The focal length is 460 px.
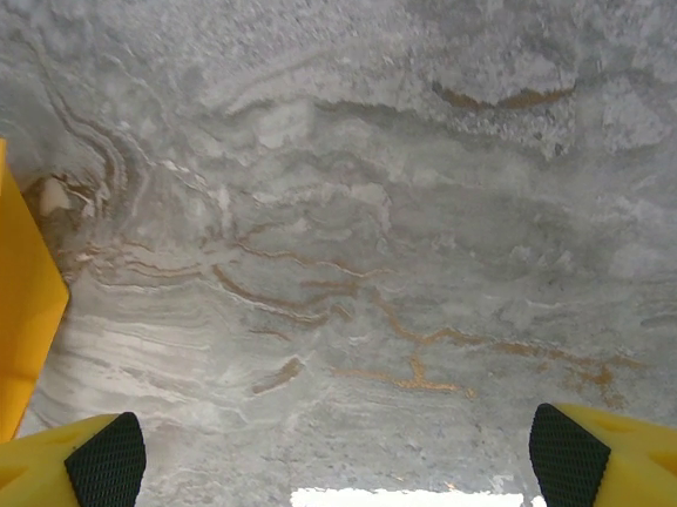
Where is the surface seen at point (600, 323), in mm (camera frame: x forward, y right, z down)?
(125, 71, 19)

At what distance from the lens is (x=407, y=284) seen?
0.484 feet

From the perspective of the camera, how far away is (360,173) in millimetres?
155

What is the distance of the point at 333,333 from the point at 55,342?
151 millimetres

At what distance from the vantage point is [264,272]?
170mm

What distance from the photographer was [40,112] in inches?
8.92

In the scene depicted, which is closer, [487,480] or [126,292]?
[487,480]

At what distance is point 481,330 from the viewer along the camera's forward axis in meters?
0.138

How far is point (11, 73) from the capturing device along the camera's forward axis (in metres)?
0.237

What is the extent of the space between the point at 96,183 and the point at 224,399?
4.57 inches

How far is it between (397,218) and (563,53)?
66mm

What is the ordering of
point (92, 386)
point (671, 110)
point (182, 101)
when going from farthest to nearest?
point (92, 386), point (182, 101), point (671, 110)

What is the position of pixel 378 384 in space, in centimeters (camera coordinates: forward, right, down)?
(15.1, 1.3, 4.3)

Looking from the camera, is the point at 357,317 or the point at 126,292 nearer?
the point at 357,317

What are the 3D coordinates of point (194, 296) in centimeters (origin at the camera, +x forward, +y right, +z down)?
(18.4, -5.8, 1.7)

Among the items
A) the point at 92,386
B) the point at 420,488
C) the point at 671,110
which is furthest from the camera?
the point at 92,386

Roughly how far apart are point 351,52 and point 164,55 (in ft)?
0.285

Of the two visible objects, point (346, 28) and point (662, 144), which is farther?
point (346, 28)

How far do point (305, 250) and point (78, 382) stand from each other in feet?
0.450

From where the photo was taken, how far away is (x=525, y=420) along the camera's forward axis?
133mm

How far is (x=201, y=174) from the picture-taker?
7.21 inches

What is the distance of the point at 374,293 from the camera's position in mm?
152

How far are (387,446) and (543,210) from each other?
8.9 cm
